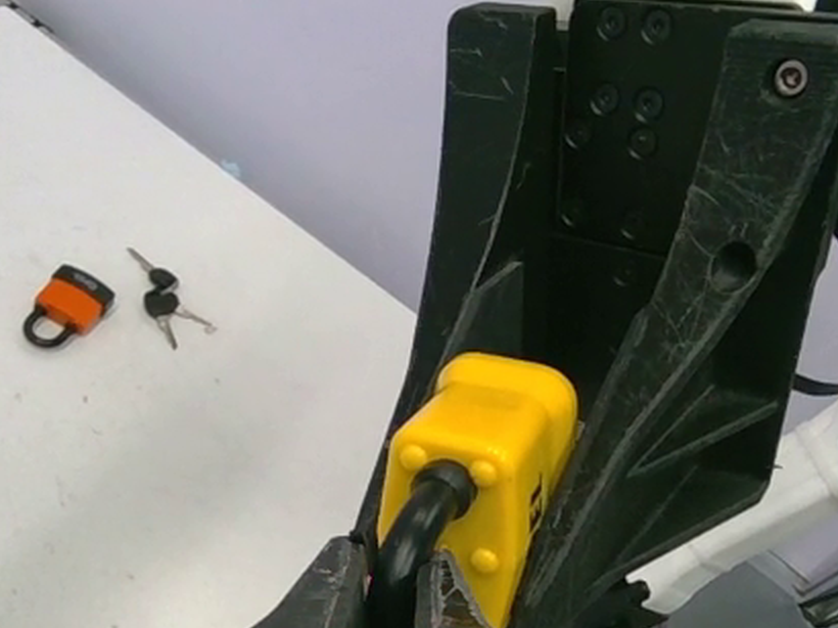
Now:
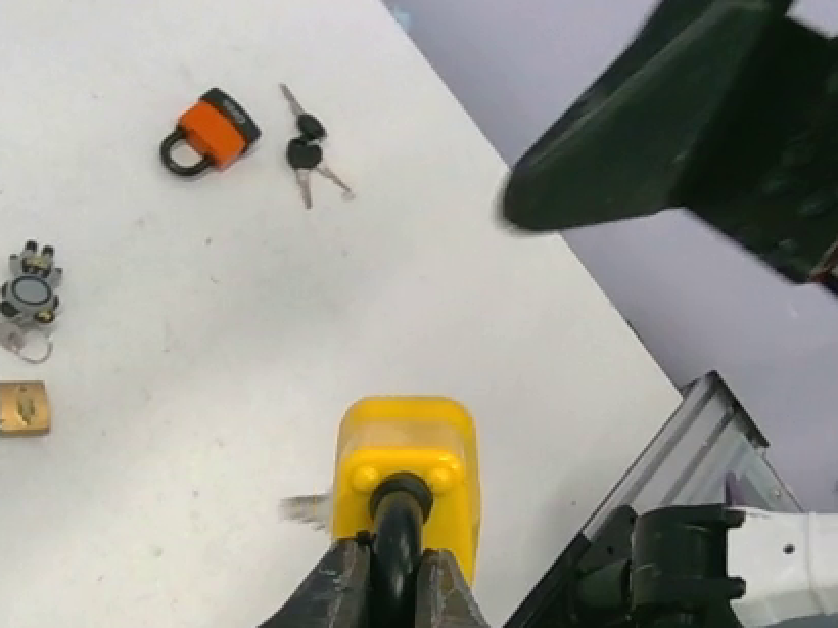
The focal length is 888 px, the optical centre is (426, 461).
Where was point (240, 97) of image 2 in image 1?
[89, 267]
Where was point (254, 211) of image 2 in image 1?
[123, 363]
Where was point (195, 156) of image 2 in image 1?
[57, 327]
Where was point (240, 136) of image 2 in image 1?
[95, 300]
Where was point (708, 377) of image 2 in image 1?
hidden
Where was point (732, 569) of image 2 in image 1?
[631, 576]
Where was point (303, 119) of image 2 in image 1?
[154, 273]
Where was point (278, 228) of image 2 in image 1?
[150, 372]
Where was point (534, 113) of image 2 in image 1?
[370, 219]
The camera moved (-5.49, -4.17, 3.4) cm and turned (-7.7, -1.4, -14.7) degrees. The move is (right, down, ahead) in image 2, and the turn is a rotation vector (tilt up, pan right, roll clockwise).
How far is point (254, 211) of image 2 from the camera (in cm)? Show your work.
Match in image 1: (123, 363)
Lens distortion: small
With the camera's turn undone = (123, 363) rotated by (7.7, 1.4, 14.7) degrees = (189, 169)
Parallax in x = 189 - 254 = -65 px
Pixels from centre = 189 - 426 = -237 px
Depth = (focal length * move right - pixels from centre * move ahead) / parallax = (888 * (-5.49) - (-237) * 3.4) / (-65) = (-4875.12 - (-805.8)) / (-65) = -4069.32 / (-65) = 62.6 cm
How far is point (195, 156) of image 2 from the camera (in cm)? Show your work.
Match in image 1: (57, 327)
Lens distortion: small
With the camera's turn undone = (57, 327) rotated by (7.7, 1.4, 14.7) degrees = (132, 114)
Parallax in x = 132 - 195 = -63 px
Pixels from centre = 132 - 426 = -294 px
Depth = (focal length * move right - pixels from centre * move ahead) / parallax = (888 * (-5.49) - (-294) * 3.4) / (-63) = (-4875.12 - (-999.6)) / (-63) = -3875.52 / (-63) = 61.5 cm
